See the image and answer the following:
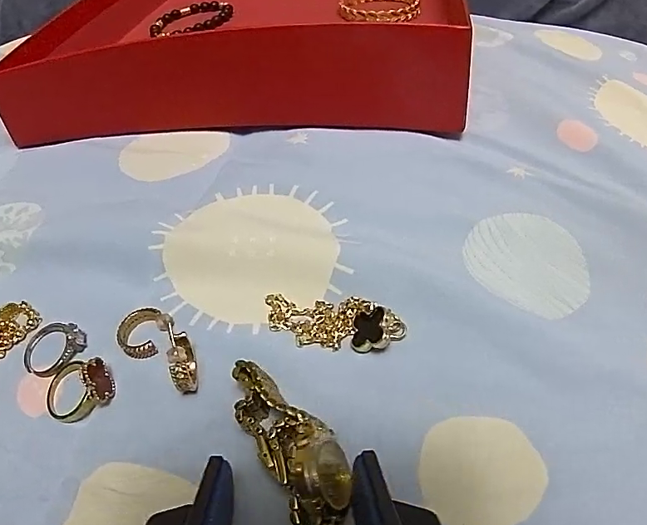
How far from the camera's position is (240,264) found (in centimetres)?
17.1

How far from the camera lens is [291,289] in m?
0.16

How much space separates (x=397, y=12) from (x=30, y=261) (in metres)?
0.26

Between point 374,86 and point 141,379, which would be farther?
point 374,86

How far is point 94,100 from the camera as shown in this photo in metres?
0.22

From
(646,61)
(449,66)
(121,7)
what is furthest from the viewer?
(121,7)

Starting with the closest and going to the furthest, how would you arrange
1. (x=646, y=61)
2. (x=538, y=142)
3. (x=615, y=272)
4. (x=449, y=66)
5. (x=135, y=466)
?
(x=135, y=466) → (x=615, y=272) → (x=449, y=66) → (x=538, y=142) → (x=646, y=61)

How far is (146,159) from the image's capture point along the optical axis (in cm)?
21.9

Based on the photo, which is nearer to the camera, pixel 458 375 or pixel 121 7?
pixel 458 375

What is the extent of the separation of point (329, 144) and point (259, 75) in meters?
0.04

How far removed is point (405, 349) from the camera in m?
0.15

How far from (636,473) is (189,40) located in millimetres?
220

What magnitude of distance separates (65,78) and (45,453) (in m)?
0.17

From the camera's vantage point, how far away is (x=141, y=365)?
5.82 inches

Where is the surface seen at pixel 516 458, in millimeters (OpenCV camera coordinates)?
(52, 50, 121)

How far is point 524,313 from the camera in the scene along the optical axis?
15.2 centimetres

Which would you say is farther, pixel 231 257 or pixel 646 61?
pixel 646 61

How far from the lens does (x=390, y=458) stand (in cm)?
12.4

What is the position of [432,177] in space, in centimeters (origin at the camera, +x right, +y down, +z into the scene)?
(4.2, -3.4, 19.6)

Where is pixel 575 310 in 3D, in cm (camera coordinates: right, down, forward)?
(8.2, 1.3, 15.2)

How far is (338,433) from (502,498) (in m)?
0.05

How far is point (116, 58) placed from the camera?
0.20 meters

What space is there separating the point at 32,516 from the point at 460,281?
14.9 centimetres
